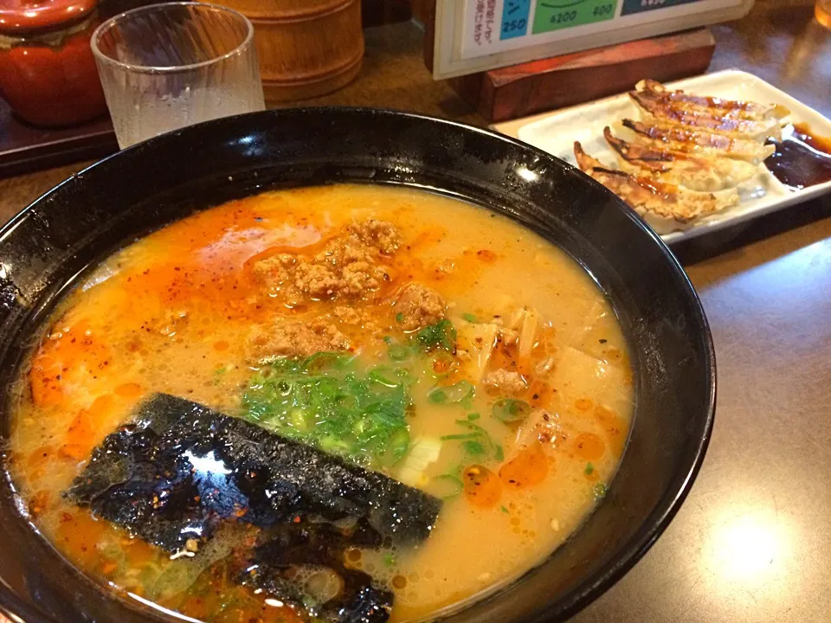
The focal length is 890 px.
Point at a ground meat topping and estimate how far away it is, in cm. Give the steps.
Position in the image: (335, 266)
Endpoints: (267, 286), (399, 243)
Size in pixels = √((399 − 267)² + (286 − 243)²) = 139 px
Physical size ≈ 4.7 cm
Distance from the camera = focal length × physical size ÷ size in pixels = 890 × 4.7 ÷ 139 = 30.1 cm
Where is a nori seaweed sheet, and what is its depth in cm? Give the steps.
Position in the image: (235, 479)
Endpoints: (89, 461), (440, 505)
Size in pixels = √((440 − 89)² + (505 − 461)²) = 354 px
Physical size ≈ 9.8 cm
Distance from the camera = focal length × physical size ÷ size in pixels = 890 × 9.8 ÷ 354 = 24.6 cm
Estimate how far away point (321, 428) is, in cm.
26.3
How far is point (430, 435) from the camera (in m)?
0.263
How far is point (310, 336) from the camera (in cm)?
28.3
